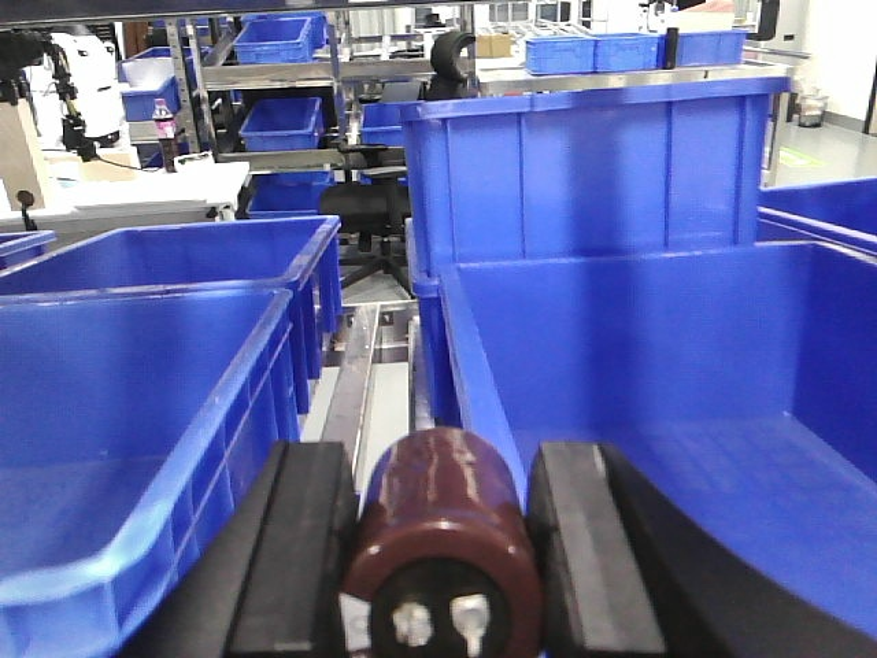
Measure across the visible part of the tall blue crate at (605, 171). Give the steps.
Real size ≈ 32.7 cm
Edges: (411, 192), (761, 156)
Size in the image = √((761 - 411)² + (192 - 156)²) = 352 px
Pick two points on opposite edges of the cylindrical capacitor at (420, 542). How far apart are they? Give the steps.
Real size ≈ 2.3 cm
Edges: (355, 542), (530, 542)
Size in the image = 530 - 355 = 175 px
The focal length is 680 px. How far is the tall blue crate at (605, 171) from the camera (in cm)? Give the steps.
Depth = focal length · real size / size in the image = 680 · 32.7 / 352 = 63.2 cm
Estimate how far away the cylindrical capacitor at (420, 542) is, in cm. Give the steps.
Depth = focal length · real size / size in the image = 680 · 2.3 / 175 = 8.9 cm
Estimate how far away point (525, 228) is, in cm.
66.0
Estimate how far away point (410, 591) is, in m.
0.08
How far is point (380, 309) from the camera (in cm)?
109.8
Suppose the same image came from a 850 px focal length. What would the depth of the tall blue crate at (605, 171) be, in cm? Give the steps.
Depth = focal length · real size / size in the image = 850 · 32.7 / 352 = 79.0 cm
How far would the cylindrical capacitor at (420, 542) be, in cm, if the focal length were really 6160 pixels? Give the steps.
Depth = focal length · real size / size in the image = 6160 · 2.3 / 175 = 81.0 cm
